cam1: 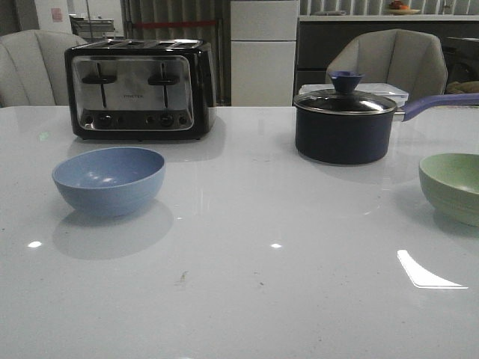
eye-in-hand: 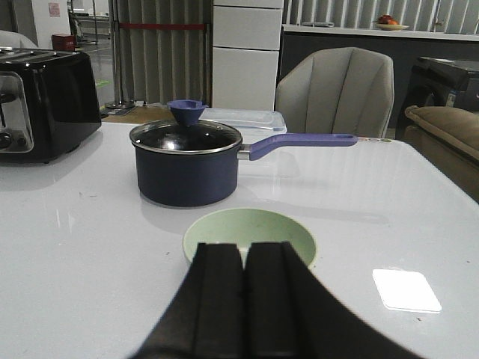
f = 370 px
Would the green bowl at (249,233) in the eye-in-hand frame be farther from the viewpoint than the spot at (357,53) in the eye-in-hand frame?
No.
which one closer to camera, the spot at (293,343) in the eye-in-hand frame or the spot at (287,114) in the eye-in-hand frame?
The spot at (293,343) in the eye-in-hand frame.
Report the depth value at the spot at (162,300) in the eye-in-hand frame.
0.370 meters.
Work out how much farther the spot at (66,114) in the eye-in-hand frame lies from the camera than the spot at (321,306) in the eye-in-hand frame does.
0.610 meters.
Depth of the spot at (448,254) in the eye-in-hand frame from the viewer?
0.469 meters.
